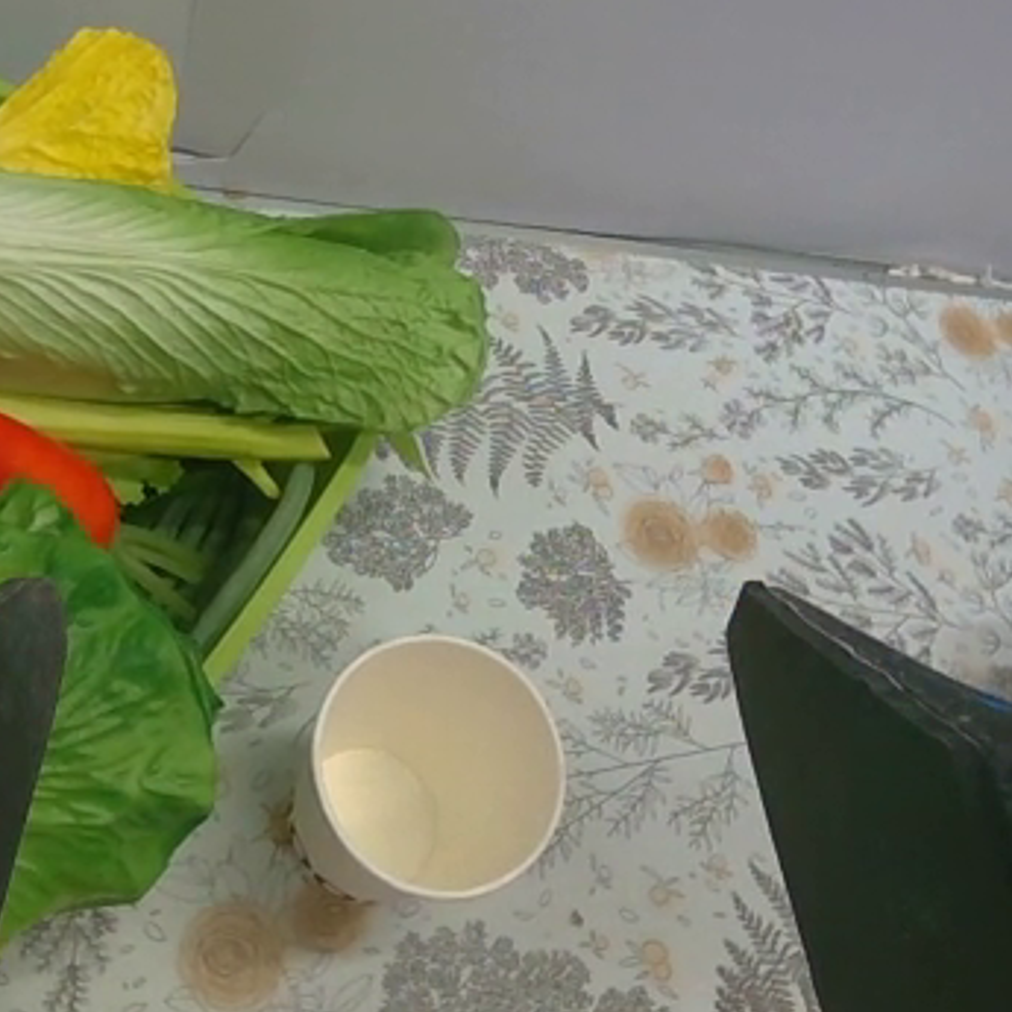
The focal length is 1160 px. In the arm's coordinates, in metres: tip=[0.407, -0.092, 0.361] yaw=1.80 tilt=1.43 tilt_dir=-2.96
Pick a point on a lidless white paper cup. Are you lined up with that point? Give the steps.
Lidless white paper cup: at (432, 770)
Going straight down, the gripper lands at: (128, 972)
Offset right in the picture ≈ 0.110 m
Offset up in the picture ≈ 0.080 m
Picture right, in the arm's axes = (cos(yaw), sin(yaw)) = (cos(1.80), sin(1.80)) = (-0.227, 0.974)
Picture up, in the arm's axes = (-sin(yaw), cos(yaw)) = (-0.974, -0.227)
Move = offset right × picture right + offset up × picture up = 0.110 × (-0.227, 0.974) + 0.080 × (-0.974, -0.227) = (-0.103, 0.089) m
Target = tip + move = (0.407, -0.092) + (-0.103, 0.089) = (0.304, -0.003) m
Length of the move = √((-0.103)² + 0.089²) = 0.136 m
Lined up (within 0.02 m)? 0.136 ≥ 0.02, so no
